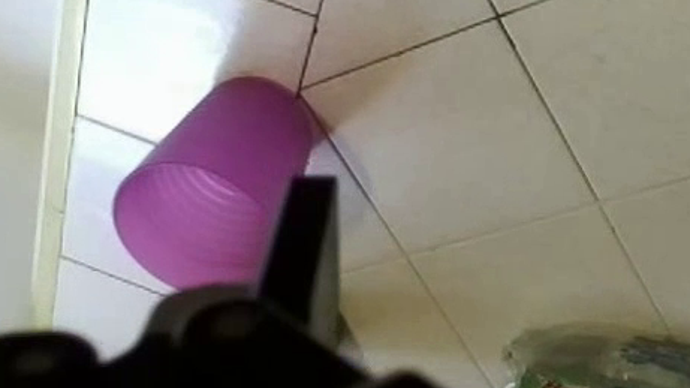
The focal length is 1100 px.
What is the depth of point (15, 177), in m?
0.804
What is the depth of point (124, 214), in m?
0.475
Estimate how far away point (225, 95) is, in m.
0.505
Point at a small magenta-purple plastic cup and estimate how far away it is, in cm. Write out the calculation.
Position in the image: (202, 195)
Edge pixels: (166, 282), (253, 78)
Size in pixels = √((253 − 166)² + (282 − 78)²) = 222 px
Physical size ≈ 10.0 cm
Distance = focal length × physical size ÷ size in pixels = 1100 × 10.0 ÷ 222 = 49.5 cm
